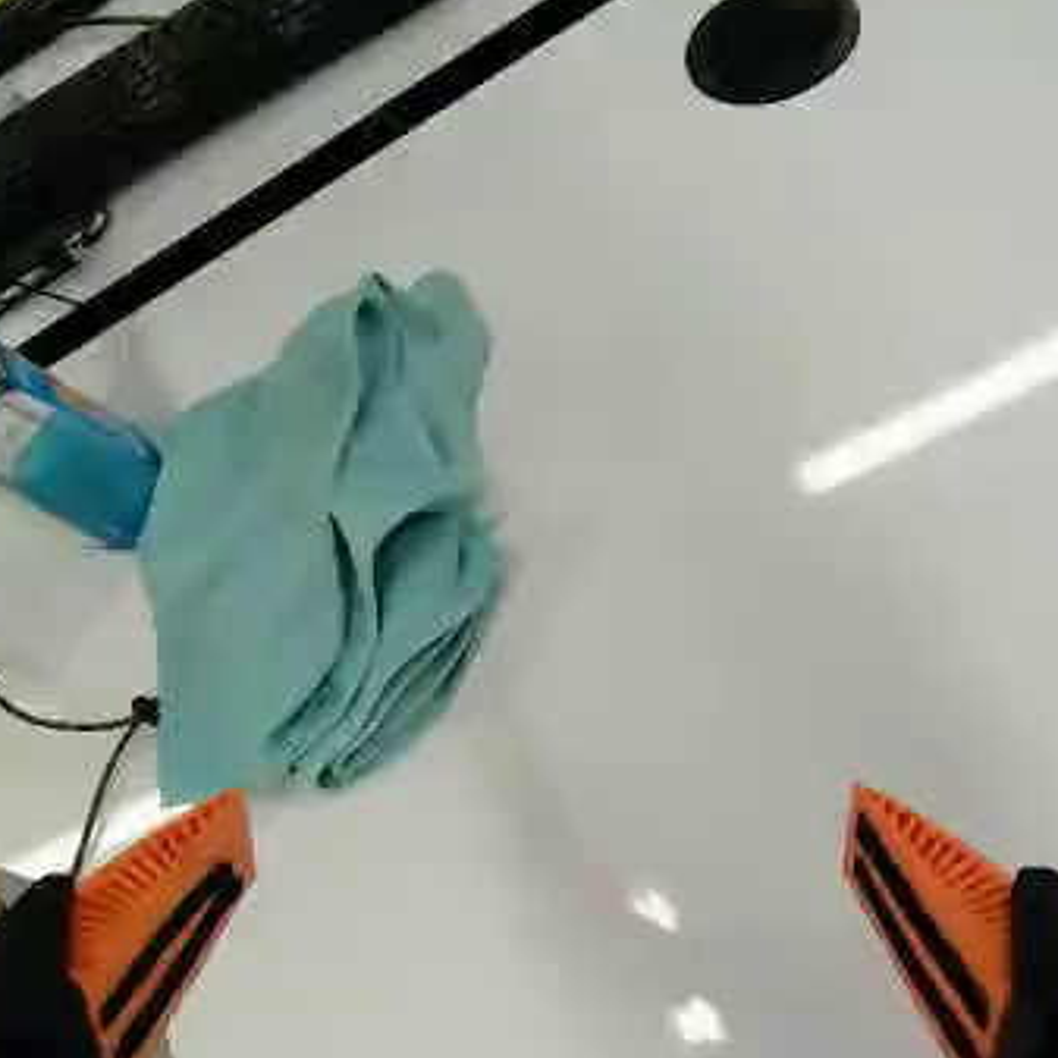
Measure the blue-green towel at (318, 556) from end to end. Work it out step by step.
True size ≈ 24.2 cm
Endpoints: (308, 314), (328, 785)
Size in the image = √((328 − 308)² + (785 − 314)²) = 471 px
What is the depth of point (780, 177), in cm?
37.7
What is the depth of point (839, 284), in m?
0.351
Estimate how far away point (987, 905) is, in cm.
13.1
